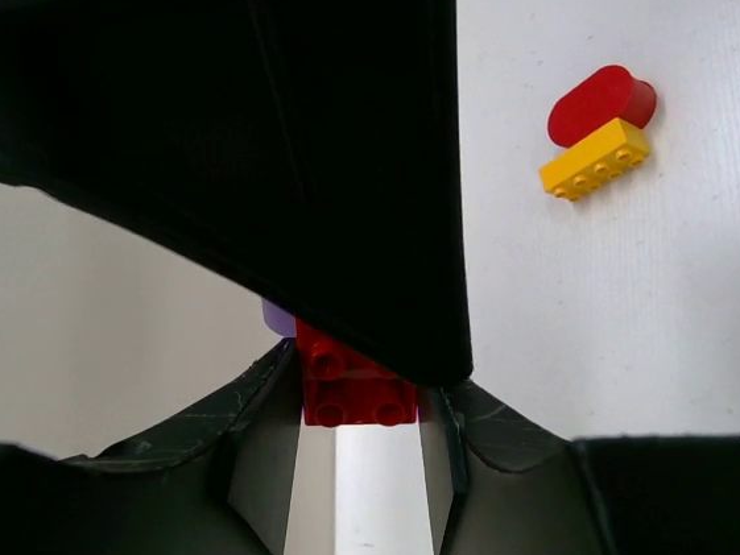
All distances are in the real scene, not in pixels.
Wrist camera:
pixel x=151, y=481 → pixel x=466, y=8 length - 53.1 cm
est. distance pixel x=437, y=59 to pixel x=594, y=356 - 32.3 cm
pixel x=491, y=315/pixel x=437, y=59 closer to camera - pixel x=437, y=59
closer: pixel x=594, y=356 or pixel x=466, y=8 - pixel x=594, y=356
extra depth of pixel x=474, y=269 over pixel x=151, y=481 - 39.7 cm
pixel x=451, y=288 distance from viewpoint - 9.0 cm
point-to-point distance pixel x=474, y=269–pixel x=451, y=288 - 36.7 cm
